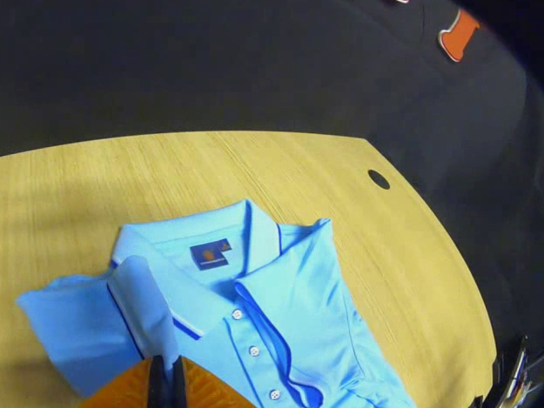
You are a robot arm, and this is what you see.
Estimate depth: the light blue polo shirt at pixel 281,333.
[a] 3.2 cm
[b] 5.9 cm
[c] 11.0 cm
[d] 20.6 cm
[d] 20.6 cm
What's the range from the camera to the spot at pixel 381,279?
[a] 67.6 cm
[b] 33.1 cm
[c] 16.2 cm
[b] 33.1 cm
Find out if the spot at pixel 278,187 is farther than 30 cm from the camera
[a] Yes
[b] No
[a] Yes
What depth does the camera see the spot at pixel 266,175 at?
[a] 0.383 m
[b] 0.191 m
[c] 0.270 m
[a] 0.383 m
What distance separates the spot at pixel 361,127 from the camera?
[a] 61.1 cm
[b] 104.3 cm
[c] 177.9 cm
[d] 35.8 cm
[a] 61.1 cm
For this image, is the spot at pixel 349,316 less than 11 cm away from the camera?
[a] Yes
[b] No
[b] No
